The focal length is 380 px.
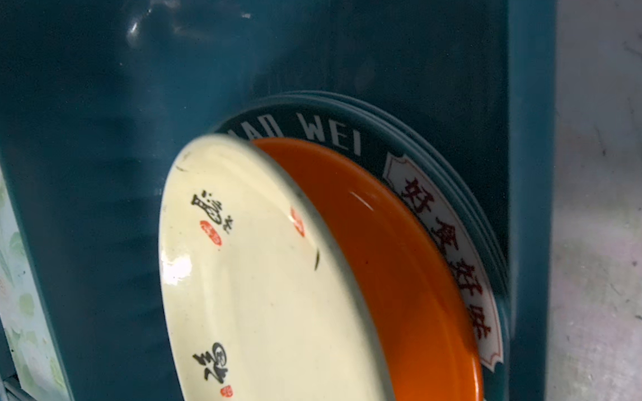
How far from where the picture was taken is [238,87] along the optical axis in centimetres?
20.1

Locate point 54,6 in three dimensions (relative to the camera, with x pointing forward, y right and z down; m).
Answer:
(0.210, -0.119, -0.083)

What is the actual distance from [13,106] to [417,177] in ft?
0.652

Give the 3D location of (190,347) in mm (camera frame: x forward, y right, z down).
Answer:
(192, -60, 67)

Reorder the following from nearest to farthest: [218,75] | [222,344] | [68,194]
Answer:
[222,344] < [218,75] < [68,194]

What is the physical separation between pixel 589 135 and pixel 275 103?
0.113m

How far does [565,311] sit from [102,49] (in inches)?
9.97

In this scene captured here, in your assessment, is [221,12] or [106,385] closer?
[221,12]

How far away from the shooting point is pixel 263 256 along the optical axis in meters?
0.147

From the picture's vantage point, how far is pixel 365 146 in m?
0.134

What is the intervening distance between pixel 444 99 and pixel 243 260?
0.322 ft

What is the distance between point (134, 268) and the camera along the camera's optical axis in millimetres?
253

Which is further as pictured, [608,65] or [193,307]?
[193,307]

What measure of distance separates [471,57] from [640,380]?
126 mm

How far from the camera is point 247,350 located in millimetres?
171

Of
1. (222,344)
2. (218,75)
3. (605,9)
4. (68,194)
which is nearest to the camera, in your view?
(605,9)

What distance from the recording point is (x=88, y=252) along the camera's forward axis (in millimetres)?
239

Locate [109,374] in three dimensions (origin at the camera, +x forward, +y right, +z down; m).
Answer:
(0.246, -0.122, 0.098)

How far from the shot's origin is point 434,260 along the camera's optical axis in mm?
114

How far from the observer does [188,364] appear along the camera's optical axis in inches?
7.63

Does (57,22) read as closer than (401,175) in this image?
No

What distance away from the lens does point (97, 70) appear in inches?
9.11

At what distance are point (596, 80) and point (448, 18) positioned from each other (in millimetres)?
54
